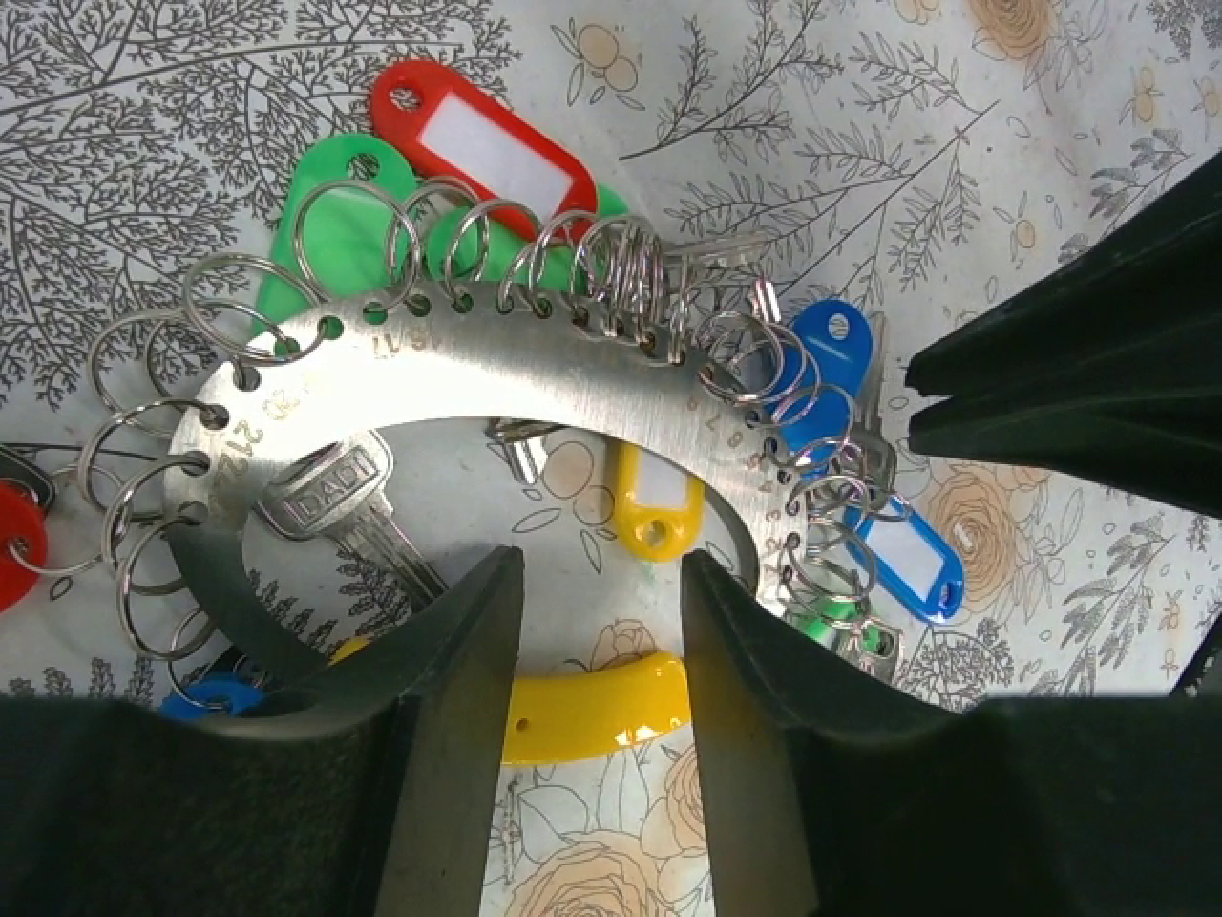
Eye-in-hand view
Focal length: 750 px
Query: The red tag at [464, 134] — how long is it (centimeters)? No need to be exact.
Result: 4
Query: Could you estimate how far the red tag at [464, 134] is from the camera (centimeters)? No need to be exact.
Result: 15
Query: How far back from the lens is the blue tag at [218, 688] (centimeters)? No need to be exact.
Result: 12
